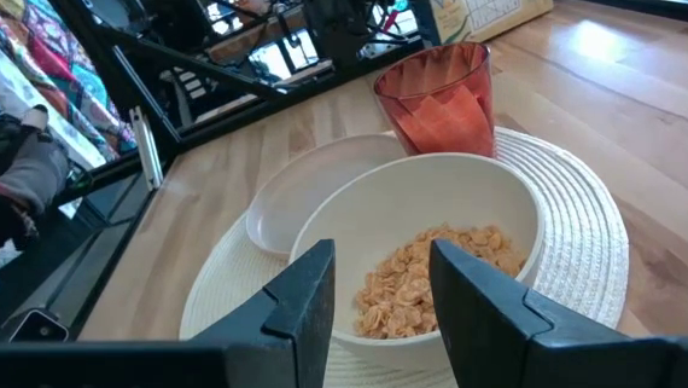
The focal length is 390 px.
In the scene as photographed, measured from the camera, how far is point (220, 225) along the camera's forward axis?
1.557 feet

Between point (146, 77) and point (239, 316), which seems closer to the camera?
point (239, 316)

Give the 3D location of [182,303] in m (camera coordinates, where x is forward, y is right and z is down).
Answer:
(0.384, -0.155, 0.106)

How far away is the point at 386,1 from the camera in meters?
0.519

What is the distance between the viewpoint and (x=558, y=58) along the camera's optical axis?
474 mm

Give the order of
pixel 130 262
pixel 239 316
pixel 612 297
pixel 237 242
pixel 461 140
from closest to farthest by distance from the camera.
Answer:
pixel 239 316 < pixel 612 297 < pixel 461 140 < pixel 237 242 < pixel 130 262

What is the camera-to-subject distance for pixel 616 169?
303 millimetres

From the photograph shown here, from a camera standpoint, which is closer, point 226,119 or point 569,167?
point 569,167

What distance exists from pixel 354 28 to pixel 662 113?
324mm

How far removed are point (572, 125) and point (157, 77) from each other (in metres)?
0.662

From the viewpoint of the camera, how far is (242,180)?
54.6cm

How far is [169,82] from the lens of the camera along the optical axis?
2.368ft

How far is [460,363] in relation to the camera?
0.085m

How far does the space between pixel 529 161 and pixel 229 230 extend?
319mm

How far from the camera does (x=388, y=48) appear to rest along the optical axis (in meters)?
0.689

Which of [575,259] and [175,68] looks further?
[175,68]

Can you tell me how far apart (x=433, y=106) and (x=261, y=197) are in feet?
0.809

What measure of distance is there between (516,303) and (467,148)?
0.238m

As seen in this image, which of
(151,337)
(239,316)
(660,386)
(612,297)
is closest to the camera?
(660,386)

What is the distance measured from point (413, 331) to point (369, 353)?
3.7cm

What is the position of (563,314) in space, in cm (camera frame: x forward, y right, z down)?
(6.4, 3.6, 2.0)

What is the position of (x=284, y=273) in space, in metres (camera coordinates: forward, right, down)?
(0.084, -0.013, 0.017)

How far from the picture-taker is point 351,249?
285mm
